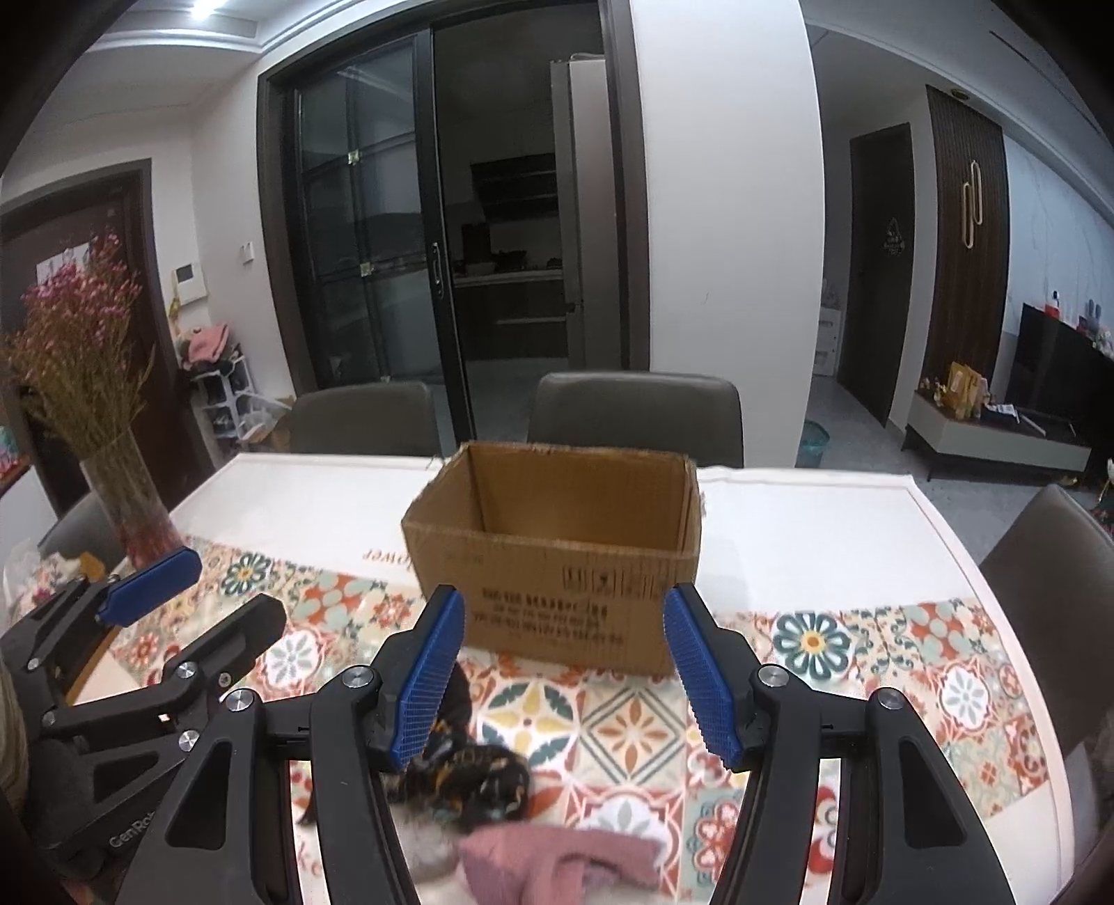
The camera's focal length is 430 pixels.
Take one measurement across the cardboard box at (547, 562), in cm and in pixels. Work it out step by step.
Real size: about 20.4 cm
Edges: (540, 659), (557, 446)
Size in the image = sqrt((557 - 540)^2 + (659 - 446)^2) = 214 px
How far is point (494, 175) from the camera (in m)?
2.835
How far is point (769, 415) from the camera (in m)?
1.409
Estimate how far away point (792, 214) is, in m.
1.019
